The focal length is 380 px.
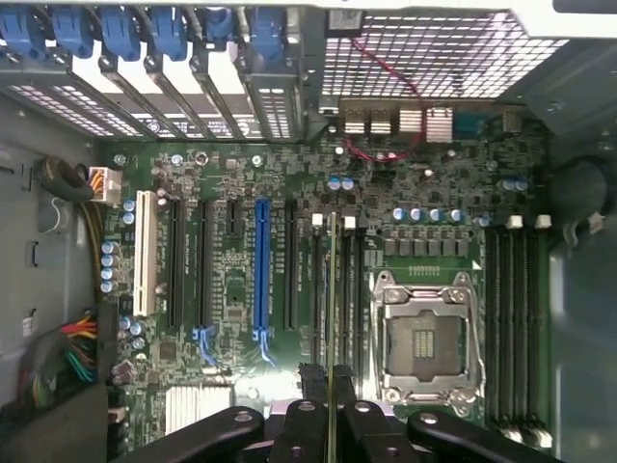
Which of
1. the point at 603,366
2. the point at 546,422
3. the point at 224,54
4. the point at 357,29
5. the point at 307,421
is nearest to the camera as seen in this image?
the point at 307,421

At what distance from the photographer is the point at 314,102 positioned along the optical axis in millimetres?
248

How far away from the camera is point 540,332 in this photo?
26.9cm

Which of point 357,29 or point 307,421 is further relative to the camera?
point 357,29

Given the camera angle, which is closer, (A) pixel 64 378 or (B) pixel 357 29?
(B) pixel 357 29

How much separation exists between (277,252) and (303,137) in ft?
0.273

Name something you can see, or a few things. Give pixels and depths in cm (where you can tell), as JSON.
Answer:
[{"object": "motherboard", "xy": [241, 289], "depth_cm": 27.1}, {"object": "ram", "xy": [333, 280]}]

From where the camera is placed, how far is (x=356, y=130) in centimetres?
26.0

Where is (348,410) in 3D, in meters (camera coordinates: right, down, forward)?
(0.011, 0.047, 0.101)

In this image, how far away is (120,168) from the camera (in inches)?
10.80

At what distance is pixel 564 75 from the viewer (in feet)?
0.617

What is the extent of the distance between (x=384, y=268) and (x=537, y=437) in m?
0.152

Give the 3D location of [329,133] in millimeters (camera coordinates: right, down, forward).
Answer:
(16, -74, 274)

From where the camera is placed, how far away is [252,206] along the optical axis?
0.273 m

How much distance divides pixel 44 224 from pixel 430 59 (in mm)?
234

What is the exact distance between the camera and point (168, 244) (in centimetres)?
27.1

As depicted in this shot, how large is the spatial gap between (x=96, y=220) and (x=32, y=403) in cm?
12.0

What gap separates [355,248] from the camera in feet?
0.886
